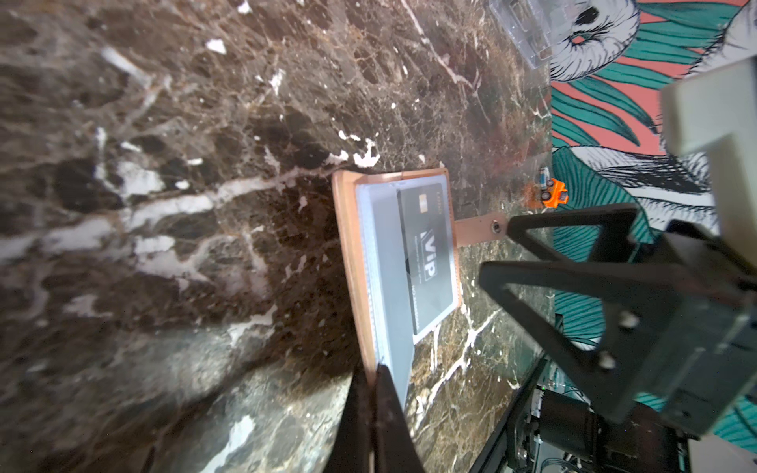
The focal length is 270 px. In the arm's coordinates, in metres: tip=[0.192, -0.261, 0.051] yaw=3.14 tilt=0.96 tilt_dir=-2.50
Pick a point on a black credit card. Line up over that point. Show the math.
Black credit card: at (419, 247)
Spot straight below the gripper: (311, 352)
Offset right in the picture ≈ 0.065 m
Offset up in the picture ≈ 0.043 m
Picture right, in the arm's axes = (cos(yaw), sin(yaw)) = (cos(3.14), sin(3.14)) = (-1.000, 0.002)
Picture up, in the arm's axes = (-sin(yaw), cos(yaw)) = (-0.002, -1.000)
Move = offset right * picture right + offset up * picture up = 0.065 * (-1.000, 0.002) + 0.043 * (-0.002, -1.000) = (-0.065, -0.043) m
Goal = tip + move = (0.192, -0.261) + (-0.065, -0.043) = (0.127, -0.304) m
Distance to move = sqrt((-0.065)^2 + (-0.043)^2) = 0.078 m
Lined up already (within 0.02 m)? 0.078 >= 0.02, so no
